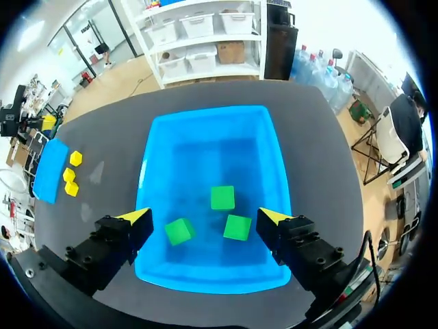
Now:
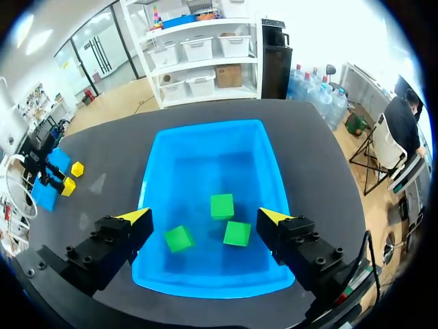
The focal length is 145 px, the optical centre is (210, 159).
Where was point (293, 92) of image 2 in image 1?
[298, 72]
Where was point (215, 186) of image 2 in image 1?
[215, 176]
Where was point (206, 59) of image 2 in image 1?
[207, 36]
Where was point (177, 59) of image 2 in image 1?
[176, 36]
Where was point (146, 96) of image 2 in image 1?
[145, 74]
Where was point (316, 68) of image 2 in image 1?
[322, 51]
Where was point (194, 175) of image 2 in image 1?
[193, 164]
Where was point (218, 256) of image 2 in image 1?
[218, 249]
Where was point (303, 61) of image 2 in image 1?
[309, 43]
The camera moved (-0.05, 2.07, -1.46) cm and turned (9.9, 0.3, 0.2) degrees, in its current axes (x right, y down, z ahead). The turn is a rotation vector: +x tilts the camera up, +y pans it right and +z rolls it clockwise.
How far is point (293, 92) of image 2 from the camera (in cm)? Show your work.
Match in image 1: (298, 72)
Lens distortion: too large to triangulate
Depth ≈ 125.8 cm
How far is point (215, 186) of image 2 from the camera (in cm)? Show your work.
Match in image 1: (215, 176)
Lens distortion: small
Corrected for the turn = (215, 176) rotated by (-9.9, -0.3, -0.2) degrees = (215, 202)
Disparity in y = 202 - 186 = 16 px
Pixels from centre = 202 - 159 = 43 px
Depth = (focal length × move down - pixels from centre × move ahead) / disparity = (145 × 2.07 - 43 × (-1.46)) / 16 = (300.15 - (-62.78)) / 16 = 362.93 / 16 = 22.7 cm
